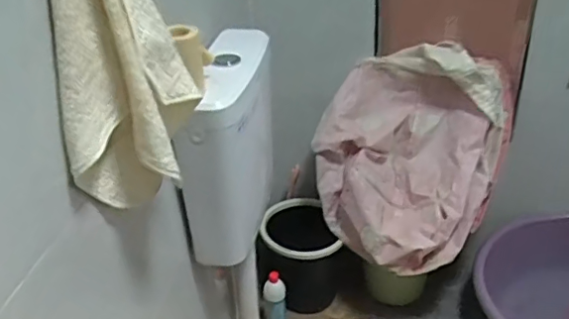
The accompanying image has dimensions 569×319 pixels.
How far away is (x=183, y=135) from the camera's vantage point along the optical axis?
96.1 cm

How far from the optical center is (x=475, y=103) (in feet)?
4.84

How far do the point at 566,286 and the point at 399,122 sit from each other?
26.52 inches

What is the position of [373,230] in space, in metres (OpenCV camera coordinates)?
(0.226, 0.181, 1.461)

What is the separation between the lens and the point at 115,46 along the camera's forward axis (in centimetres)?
68.3

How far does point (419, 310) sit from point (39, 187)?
1292mm

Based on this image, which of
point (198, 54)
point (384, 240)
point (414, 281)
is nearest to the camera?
point (198, 54)

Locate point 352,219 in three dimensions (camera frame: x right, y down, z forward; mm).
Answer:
(179, 158, 1512)

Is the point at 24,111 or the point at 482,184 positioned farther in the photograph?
the point at 482,184

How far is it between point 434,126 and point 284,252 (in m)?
0.53

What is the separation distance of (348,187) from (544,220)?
0.60 metres

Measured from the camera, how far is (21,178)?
672mm

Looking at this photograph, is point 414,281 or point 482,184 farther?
point 414,281

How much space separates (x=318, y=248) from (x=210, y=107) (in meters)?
0.76

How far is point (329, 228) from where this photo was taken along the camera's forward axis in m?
1.62

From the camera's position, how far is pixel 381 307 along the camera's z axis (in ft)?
5.52

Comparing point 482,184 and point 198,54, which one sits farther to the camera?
point 482,184

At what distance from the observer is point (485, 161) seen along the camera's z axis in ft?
4.95

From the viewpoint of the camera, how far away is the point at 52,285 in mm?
742

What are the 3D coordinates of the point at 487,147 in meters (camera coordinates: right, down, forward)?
(0.521, -0.032, 1.475)

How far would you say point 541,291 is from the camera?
163.7 centimetres

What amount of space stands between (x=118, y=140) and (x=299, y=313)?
108.0 cm

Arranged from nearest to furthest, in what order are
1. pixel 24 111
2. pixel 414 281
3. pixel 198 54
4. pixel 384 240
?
pixel 24 111
pixel 198 54
pixel 384 240
pixel 414 281
